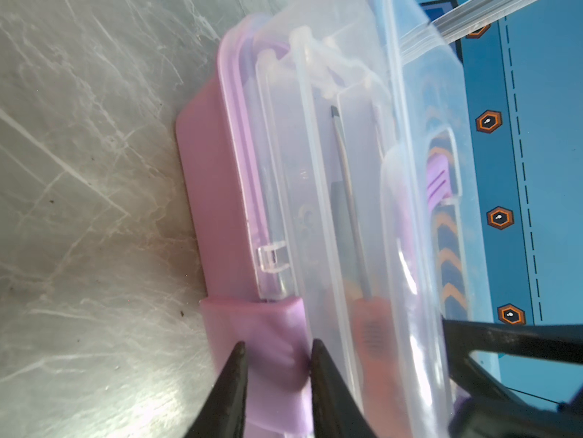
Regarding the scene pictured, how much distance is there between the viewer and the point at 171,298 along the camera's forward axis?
142mm

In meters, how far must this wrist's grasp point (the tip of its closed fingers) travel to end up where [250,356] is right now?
0.012

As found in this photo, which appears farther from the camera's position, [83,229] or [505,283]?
[505,283]

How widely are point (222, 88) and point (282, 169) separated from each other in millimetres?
39

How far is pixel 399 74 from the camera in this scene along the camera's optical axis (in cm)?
8.5

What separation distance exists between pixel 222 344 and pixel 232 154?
80 mm

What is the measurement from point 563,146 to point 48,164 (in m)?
0.741

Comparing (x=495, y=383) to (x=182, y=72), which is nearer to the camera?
(x=495, y=383)

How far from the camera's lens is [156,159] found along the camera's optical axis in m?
0.141

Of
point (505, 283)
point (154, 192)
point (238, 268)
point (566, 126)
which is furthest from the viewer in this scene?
point (505, 283)

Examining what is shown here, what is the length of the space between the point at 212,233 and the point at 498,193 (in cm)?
65.2

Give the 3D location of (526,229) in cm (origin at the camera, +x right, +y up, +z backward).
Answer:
(48.3, -1.9, -53.3)

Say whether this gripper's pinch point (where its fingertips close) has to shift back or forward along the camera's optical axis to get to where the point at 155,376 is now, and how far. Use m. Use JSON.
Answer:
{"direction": "forward", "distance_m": 0.039}

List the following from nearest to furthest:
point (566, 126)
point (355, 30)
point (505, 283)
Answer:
point (355, 30), point (566, 126), point (505, 283)

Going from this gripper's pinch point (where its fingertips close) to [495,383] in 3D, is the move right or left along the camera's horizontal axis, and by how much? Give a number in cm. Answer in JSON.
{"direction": "right", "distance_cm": 8.9}

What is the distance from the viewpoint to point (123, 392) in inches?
4.80

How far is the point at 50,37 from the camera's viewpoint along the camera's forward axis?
0.357ft

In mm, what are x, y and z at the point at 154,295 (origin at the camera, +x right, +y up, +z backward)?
(-78, -40, -135)

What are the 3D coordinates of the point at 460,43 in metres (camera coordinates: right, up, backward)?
(0.386, 0.375, -0.576)

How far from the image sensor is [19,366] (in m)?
0.096

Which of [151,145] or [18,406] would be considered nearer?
[18,406]

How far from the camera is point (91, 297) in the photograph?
115mm

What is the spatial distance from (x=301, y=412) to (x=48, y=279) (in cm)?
12.0

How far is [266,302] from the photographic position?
0.100 meters

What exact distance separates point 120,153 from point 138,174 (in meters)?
0.013

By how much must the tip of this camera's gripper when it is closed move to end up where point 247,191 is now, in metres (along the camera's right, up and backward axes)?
(-0.012, 0.060, -0.004)

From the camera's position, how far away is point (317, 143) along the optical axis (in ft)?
0.288
